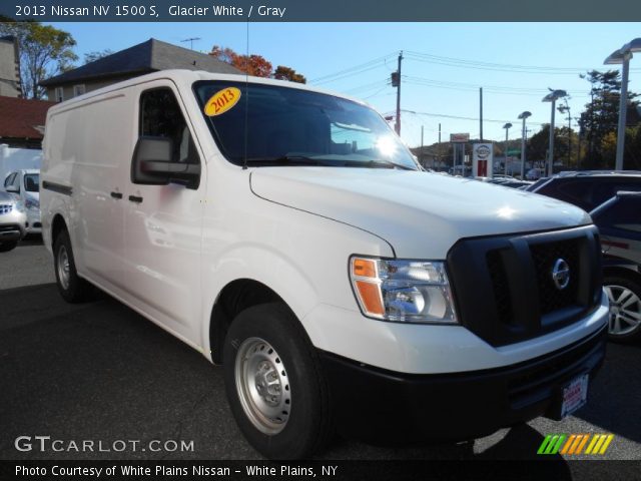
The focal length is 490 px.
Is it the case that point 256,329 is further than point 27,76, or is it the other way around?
point 27,76

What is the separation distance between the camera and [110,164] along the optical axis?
13.3 ft

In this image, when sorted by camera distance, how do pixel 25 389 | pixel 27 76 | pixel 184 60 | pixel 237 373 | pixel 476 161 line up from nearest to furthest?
pixel 237 373
pixel 25 389
pixel 476 161
pixel 184 60
pixel 27 76

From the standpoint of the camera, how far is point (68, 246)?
5191 millimetres

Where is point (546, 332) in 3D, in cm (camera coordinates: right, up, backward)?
(101, -41, -219)

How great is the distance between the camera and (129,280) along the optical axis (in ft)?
12.5

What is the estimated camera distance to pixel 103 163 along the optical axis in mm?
4184

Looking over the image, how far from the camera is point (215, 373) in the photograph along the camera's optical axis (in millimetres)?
3680

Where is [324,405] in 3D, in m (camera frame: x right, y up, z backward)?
(0.02, -0.73, -2.17)

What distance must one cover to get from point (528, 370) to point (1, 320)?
16.3 feet

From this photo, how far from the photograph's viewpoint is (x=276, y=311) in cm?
235

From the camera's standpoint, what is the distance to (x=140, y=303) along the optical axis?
374 cm

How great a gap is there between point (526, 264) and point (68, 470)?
96.3 inches

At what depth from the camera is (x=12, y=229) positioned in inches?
370

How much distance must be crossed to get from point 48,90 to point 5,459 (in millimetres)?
44273

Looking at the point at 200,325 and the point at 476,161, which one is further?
the point at 476,161

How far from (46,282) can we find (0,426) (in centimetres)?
432

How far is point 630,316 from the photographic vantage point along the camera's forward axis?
4.52 m

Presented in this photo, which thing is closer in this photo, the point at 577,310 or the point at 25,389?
the point at 577,310

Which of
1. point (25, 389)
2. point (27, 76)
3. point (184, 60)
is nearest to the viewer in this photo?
point (25, 389)

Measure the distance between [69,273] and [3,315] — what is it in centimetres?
74

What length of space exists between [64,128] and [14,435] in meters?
3.61

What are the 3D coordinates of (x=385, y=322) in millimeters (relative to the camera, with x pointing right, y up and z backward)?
(255, -322, -1943)
